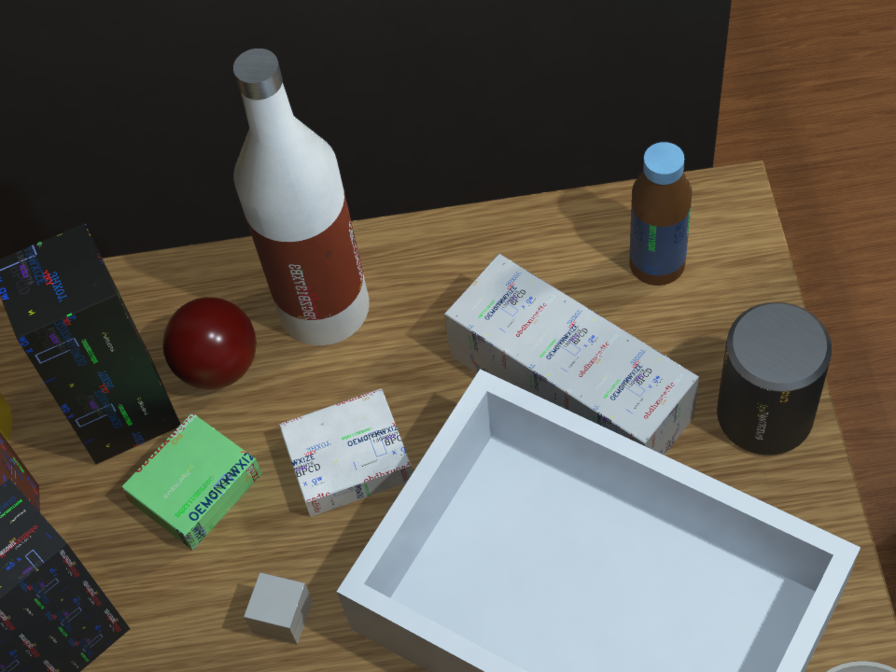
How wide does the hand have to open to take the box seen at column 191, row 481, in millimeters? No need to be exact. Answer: To fit around the box seen at column 191, row 481, the fingers should spread 83 millimeters.
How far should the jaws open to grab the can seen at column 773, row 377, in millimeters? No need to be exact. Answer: The can seen at column 773, row 377 measures 72 millimeters across.
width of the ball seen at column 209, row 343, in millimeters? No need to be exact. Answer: The ball seen at column 209, row 343 is roughly 72 millimeters across.
